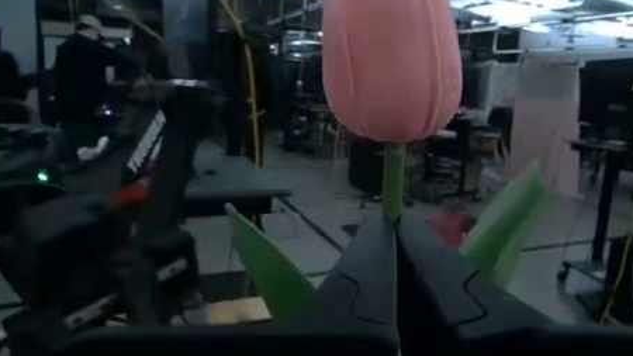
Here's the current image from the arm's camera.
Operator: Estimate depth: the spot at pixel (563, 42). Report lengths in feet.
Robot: 16.4 ft
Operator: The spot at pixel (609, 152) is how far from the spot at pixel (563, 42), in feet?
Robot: 10.4 ft
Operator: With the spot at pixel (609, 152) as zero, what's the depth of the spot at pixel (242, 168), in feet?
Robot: -4.0 ft
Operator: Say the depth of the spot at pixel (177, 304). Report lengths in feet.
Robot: 1.4 ft
